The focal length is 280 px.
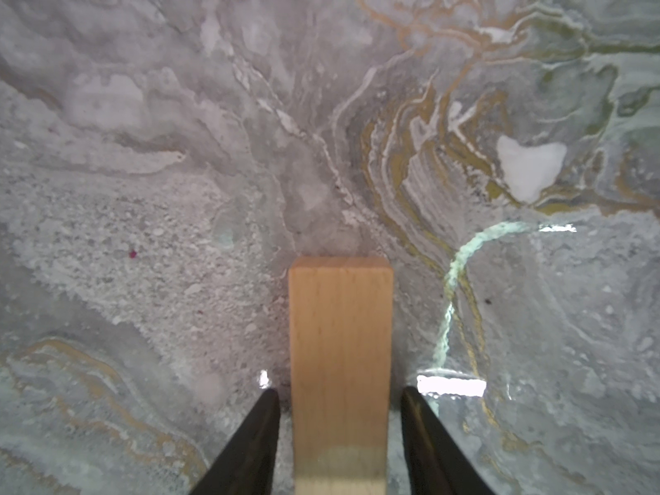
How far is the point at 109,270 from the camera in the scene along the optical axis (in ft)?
0.310

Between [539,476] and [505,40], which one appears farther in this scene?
[539,476]

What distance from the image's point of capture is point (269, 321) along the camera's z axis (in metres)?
0.095

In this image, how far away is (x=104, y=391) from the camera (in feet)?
0.337

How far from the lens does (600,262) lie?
8.6cm

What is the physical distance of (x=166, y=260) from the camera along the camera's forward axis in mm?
93

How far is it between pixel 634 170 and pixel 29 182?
188 millimetres

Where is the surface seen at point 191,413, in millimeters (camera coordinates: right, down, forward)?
(-50, 56, 103)

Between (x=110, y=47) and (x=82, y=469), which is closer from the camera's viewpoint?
(x=110, y=47)

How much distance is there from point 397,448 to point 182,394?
80mm

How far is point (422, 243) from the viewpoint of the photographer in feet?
0.288

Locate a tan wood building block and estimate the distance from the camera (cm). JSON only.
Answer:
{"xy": [339, 342], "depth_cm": 7.9}

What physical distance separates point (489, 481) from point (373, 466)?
0.052m

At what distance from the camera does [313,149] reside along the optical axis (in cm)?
8.5

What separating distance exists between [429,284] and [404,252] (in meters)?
0.013

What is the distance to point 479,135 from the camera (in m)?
0.082

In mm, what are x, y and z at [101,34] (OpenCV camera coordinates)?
(-66, -58, 82)
